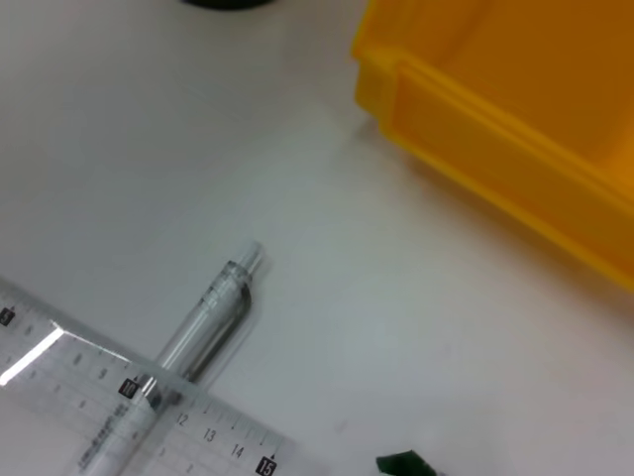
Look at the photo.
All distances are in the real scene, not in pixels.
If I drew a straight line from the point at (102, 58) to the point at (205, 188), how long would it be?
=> 7.2 cm.
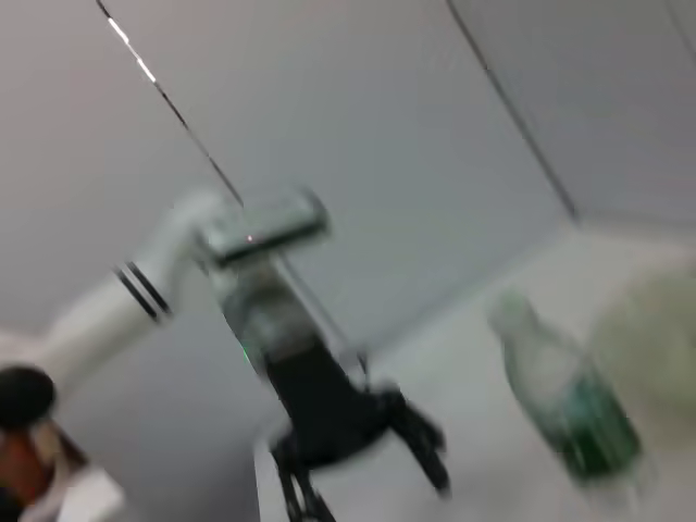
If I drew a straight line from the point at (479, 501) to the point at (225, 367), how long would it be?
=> 51.2 cm.
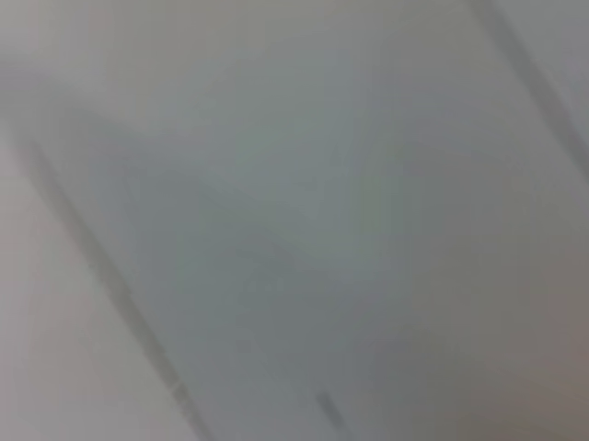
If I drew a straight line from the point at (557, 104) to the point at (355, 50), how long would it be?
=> 14.6 cm.
